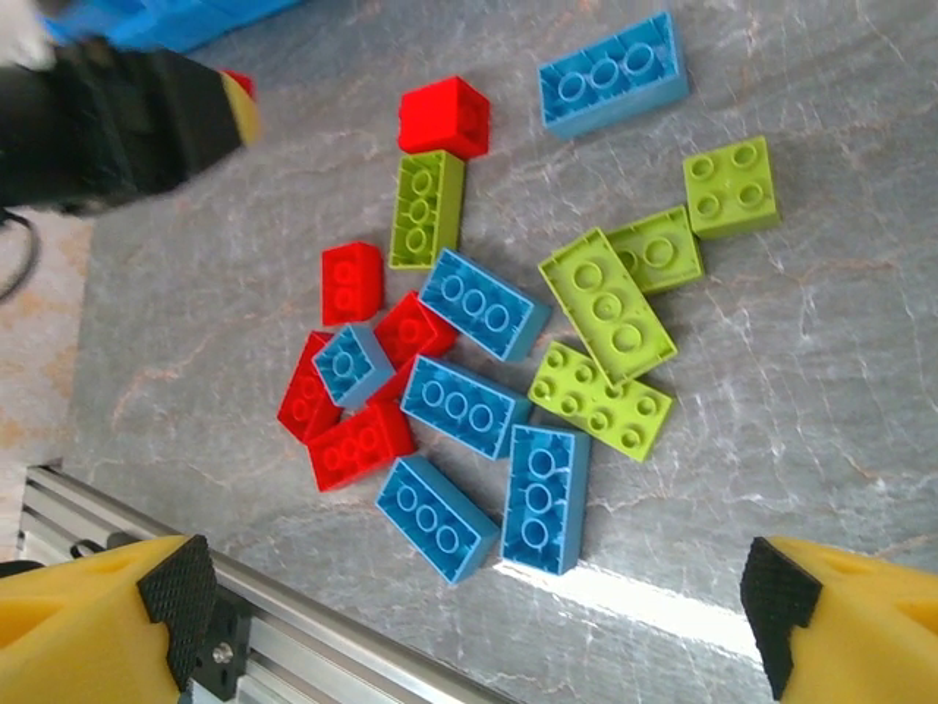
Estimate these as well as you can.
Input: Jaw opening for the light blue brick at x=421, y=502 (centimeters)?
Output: Approximately 3.7 cm
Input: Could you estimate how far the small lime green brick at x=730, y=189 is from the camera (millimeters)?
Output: Approximately 227 mm
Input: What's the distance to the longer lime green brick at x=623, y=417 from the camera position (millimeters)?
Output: Approximately 255 mm
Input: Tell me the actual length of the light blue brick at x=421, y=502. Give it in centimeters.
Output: Approximately 6.8 cm
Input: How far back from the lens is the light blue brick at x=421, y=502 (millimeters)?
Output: Approximately 301 mm
